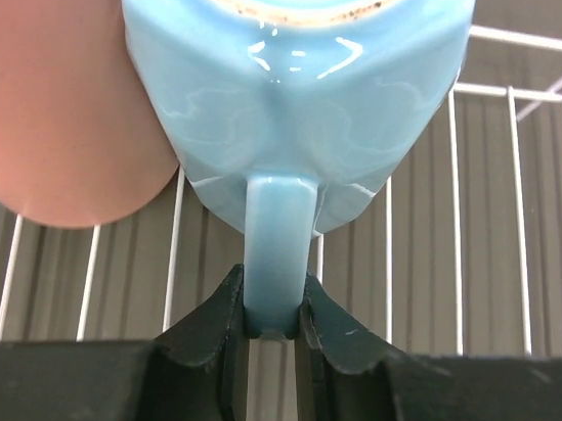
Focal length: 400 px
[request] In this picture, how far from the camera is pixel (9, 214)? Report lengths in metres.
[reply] Around 0.165 m.
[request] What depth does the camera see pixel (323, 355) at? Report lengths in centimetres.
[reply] Looks like 7.2 cm.
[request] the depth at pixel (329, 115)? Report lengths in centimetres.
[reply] Pixel (329, 115) sits about 7.6 cm away.
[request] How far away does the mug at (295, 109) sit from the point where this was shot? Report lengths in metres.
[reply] The depth is 0.074 m.
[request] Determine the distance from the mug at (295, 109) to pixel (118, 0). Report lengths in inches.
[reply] About 1.8 in apart.
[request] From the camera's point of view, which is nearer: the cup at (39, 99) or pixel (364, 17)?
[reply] Pixel (364, 17) is closest.
